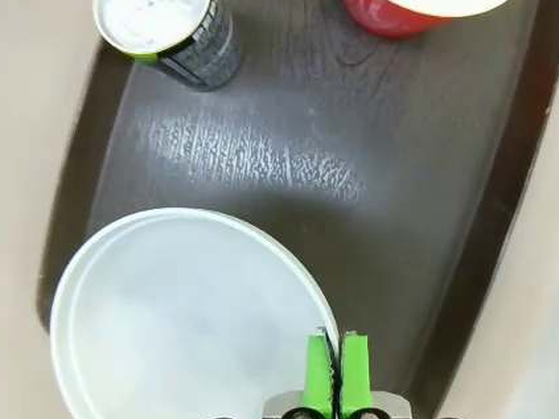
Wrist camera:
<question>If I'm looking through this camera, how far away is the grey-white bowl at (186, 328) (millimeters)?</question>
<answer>195 millimeters</answer>
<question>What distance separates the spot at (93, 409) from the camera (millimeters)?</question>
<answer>187 millimeters</answer>
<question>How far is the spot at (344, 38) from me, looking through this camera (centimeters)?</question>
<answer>29.1 centimeters</answer>
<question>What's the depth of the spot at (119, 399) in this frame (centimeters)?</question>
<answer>19.1 centimeters</answer>
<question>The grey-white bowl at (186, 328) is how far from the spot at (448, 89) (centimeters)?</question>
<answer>21.9 centimeters</answer>
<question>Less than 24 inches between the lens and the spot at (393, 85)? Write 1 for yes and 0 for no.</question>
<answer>1</answer>
